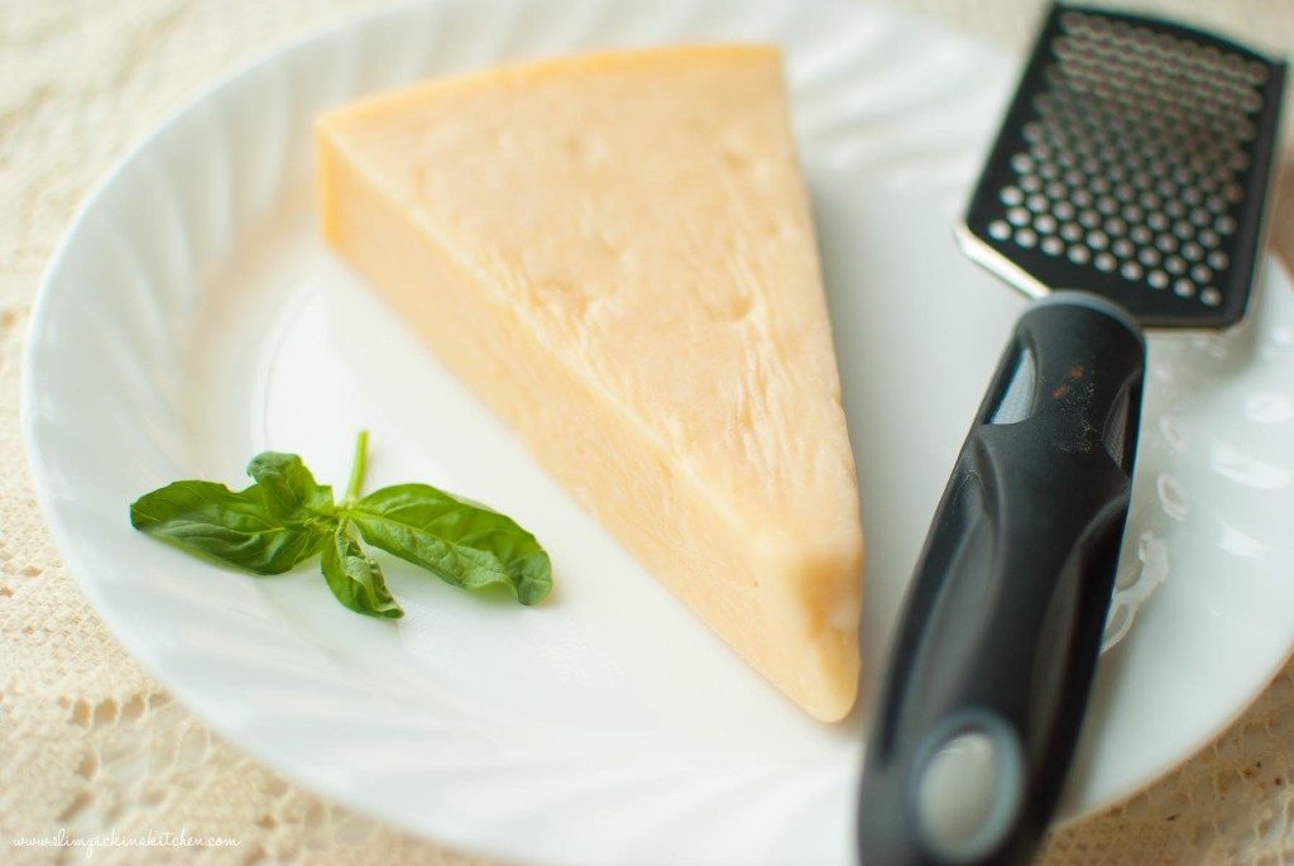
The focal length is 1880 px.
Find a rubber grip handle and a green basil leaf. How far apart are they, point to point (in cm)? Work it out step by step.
Rubber grip handle: at (1010, 599), depth ≈ 28.3 cm
Green basil leaf: at (229, 526), depth ≈ 33.0 cm
Offset across the image ≈ 12.8 cm
Depth offset = 33.0 − 28.3 = 4.7 cm
Straight-line distance = √(offset across the image² + depth offset²) = √(12.8² + 4.7²) = 13.6 cm
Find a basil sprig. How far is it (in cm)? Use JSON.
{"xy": [325, 532], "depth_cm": 33.7}
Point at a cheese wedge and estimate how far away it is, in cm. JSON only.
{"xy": [633, 320], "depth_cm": 35.9}
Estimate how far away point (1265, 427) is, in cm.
36.7
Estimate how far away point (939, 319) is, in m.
0.400
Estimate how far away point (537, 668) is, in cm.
33.0
